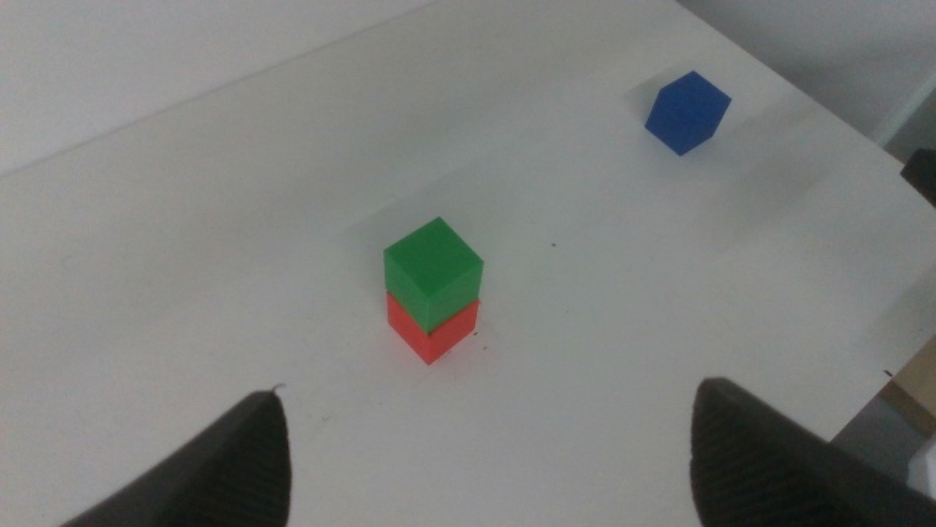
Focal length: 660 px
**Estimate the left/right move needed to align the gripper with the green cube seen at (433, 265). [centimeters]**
left by 2.6 centimeters

